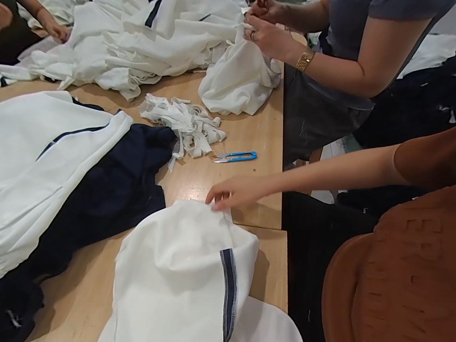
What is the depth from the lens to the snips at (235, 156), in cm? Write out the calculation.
Opposite edges: (214, 160), (257, 156)
Physical size across the view ≈ 11.8 cm
Apparent size = √((257 - 214)² + (160 - 156)²) = 43 px
Focal length ≈ 190 px
Distance = focal length × physical size / apparent size = 190 × 11.8 / 43 = 52.1 cm
